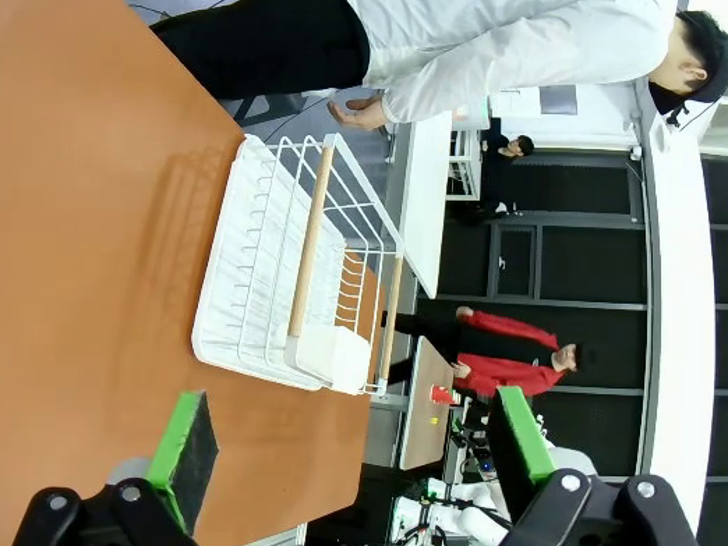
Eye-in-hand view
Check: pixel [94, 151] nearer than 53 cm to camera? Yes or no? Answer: Yes
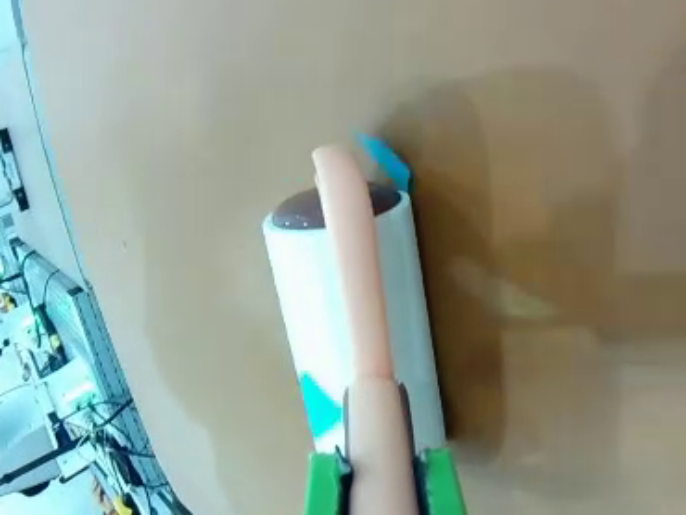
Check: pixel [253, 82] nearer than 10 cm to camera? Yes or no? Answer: No
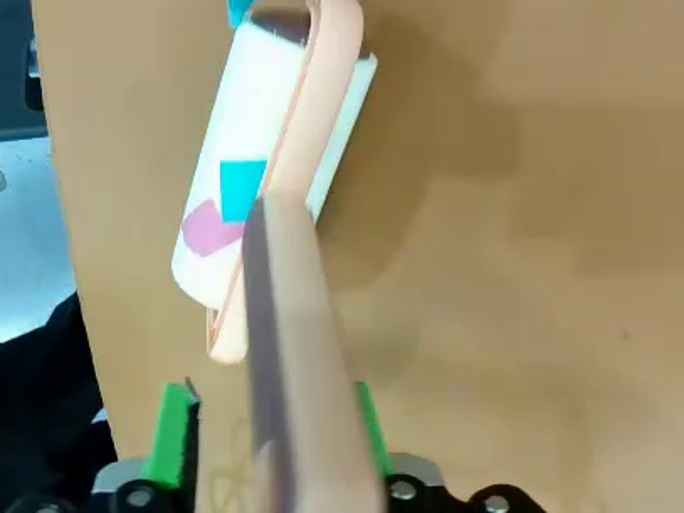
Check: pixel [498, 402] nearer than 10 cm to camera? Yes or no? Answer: No
